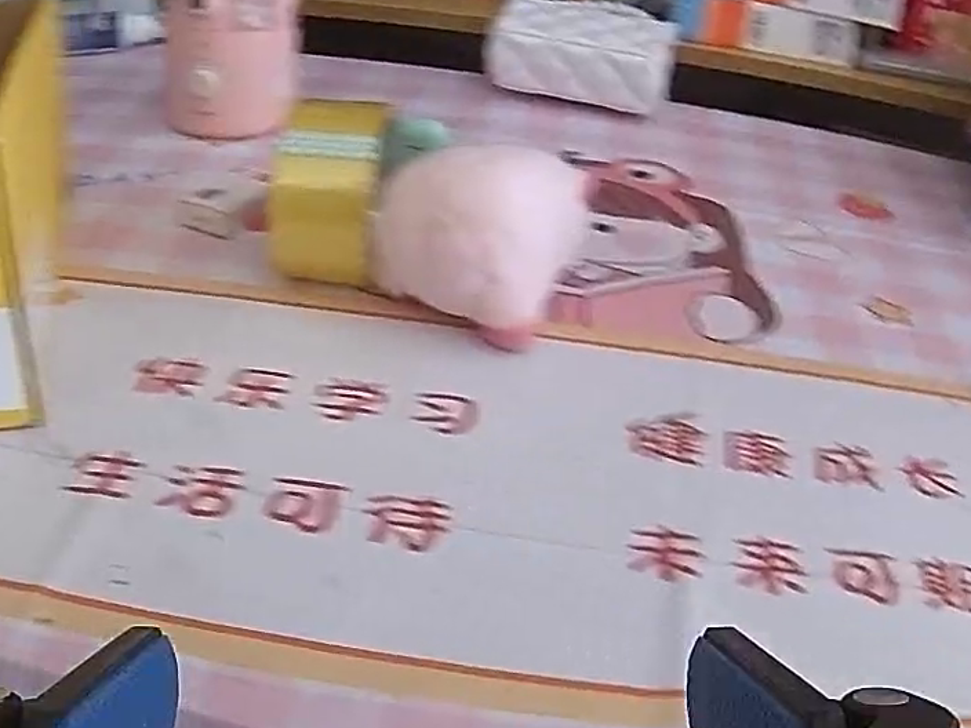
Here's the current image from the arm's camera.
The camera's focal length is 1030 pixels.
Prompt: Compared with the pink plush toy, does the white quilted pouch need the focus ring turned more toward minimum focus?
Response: no

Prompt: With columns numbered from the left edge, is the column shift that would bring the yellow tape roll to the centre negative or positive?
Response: positive

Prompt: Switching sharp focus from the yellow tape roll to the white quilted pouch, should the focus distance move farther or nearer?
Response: farther

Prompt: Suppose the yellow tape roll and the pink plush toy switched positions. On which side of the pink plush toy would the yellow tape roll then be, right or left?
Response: right

